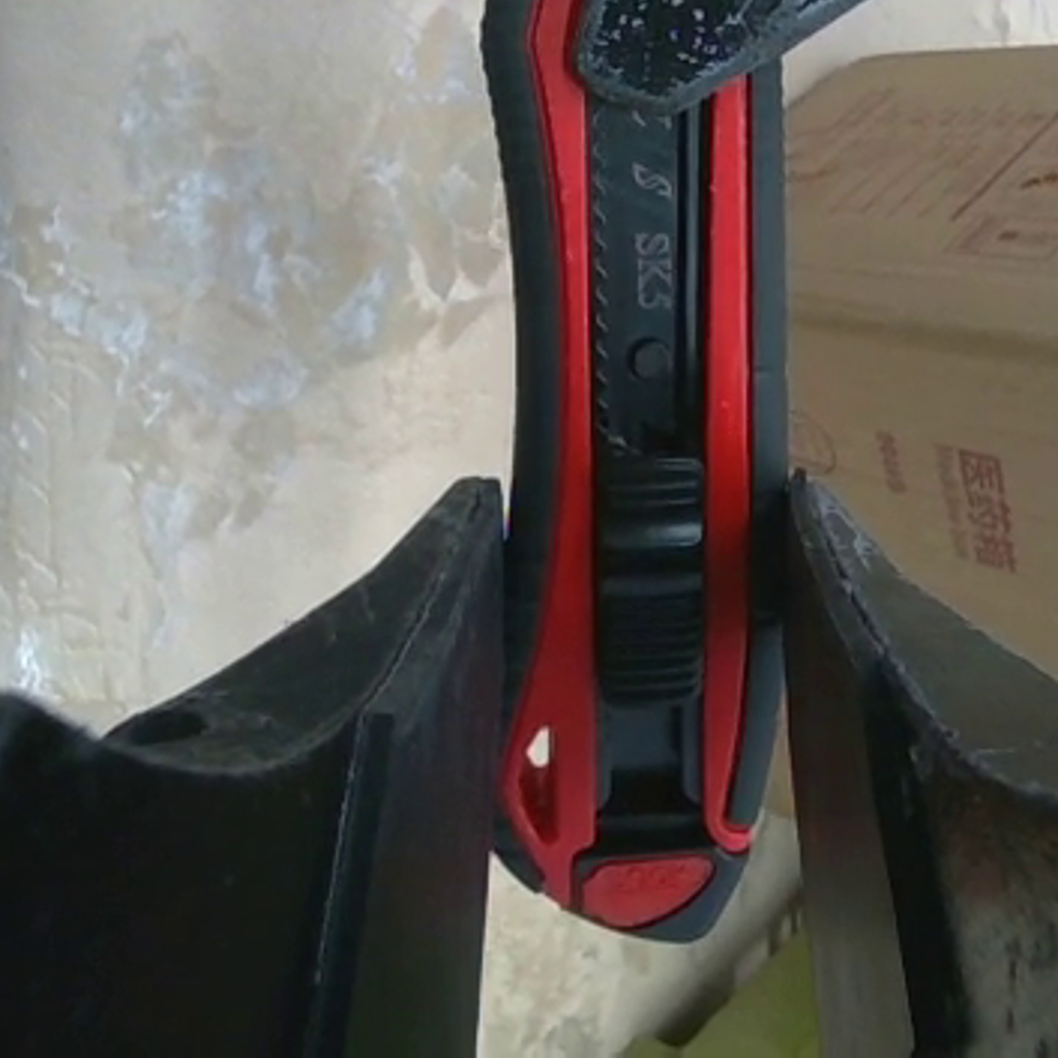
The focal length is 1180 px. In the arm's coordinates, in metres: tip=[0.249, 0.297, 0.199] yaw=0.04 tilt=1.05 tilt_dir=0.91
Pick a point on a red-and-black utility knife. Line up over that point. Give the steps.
Red-and-black utility knife: pixel (648, 217)
Where the gripper would land: (645, 499)
Gap right in the image ≈ -0.011 m
Gap up in the image ≈ 0.035 m
Image right, in the arm's axes = (cos(yaw), sin(yaw)) = (cos(0.04), sin(0.04)) = (0.999, 0.040)
Image up, in the arm's axes = (-sin(yaw), cos(yaw)) = (-0.040, 0.999)
Move = gap right × image right + gap up × image up = -0.011 × (0.999, 0.040) + 0.035 × (-0.040, 0.999) = (-0.012, 0.035) m
Target = tip + move = (0.249, 0.297) + (-0.012, 0.035) = (0.237, 0.332) m
Length of the move = √((-0.012)² + 0.035²) = 0.037 m
Lined up before the move (within 0.02 m)? 0.037 ≥ 0.02, so no
